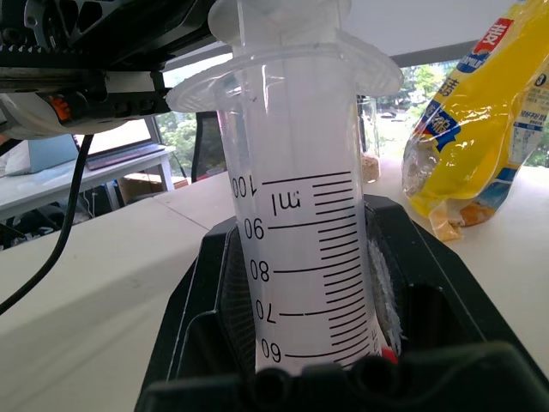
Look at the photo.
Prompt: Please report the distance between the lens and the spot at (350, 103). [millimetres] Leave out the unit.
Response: 78

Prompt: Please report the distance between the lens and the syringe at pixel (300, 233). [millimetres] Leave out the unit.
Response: 75

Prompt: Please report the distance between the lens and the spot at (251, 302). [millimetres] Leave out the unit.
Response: 83

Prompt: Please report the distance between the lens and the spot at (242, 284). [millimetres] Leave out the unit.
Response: 80

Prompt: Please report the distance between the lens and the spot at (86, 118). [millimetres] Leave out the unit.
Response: 128

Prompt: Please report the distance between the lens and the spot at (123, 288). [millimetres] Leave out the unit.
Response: 328

